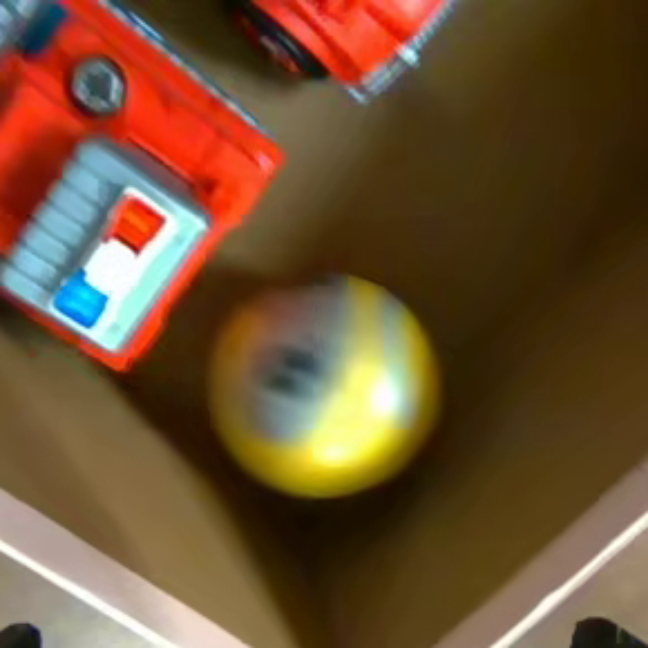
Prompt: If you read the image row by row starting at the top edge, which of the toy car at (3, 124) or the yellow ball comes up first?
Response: The toy car

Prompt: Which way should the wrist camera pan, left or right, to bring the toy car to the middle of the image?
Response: Left

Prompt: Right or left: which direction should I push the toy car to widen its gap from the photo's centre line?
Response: Left

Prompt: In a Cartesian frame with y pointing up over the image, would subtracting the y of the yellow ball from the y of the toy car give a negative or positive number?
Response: Positive

